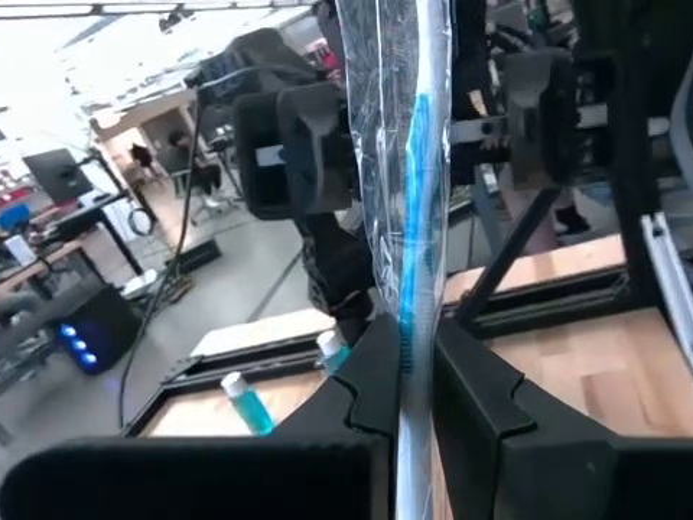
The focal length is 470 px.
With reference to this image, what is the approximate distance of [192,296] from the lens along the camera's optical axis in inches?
156.87

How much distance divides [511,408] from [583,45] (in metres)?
0.448

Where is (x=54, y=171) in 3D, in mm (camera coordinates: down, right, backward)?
(-758, -2488, -4147)

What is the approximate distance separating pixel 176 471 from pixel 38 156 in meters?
4.855

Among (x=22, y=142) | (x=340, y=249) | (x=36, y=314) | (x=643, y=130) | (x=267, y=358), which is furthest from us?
(x=22, y=142)

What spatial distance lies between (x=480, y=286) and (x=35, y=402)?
13.259 ft

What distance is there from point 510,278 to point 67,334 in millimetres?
3588

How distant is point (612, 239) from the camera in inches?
24.90

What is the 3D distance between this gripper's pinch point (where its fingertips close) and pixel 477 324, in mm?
508

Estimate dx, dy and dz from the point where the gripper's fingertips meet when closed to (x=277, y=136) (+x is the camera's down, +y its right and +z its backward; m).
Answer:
(-0.084, -0.053, -0.139)

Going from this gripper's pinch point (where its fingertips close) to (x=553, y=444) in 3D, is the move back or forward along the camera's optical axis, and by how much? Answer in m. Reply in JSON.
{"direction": "back", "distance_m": 0.056}

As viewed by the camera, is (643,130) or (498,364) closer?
(498,364)

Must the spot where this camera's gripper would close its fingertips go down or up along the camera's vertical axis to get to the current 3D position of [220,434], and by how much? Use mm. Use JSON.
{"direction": "down", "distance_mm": 222}

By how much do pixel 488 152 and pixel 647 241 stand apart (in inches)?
12.53

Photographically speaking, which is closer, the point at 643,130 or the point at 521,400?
the point at 521,400

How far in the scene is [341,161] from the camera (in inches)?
8.58

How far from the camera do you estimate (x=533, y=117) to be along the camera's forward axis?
205mm

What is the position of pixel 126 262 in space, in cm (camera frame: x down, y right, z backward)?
(2.1, -203.6, -447.6)

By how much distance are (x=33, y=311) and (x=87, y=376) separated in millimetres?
630

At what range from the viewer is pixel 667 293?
0.432m

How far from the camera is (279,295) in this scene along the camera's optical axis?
3192mm

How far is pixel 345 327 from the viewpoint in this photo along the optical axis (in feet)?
2.050

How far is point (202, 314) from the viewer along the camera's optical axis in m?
3.515

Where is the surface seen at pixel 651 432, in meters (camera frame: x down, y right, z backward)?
(0.147, 0.259, -0.375)

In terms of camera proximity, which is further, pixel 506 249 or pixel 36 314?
pixel 36 314

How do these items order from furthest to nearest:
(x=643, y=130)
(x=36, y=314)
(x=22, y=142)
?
1. (x=22, y=142)
2. (x=36, y=314)
3. (x=643, y=130)

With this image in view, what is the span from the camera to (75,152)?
444.9cm
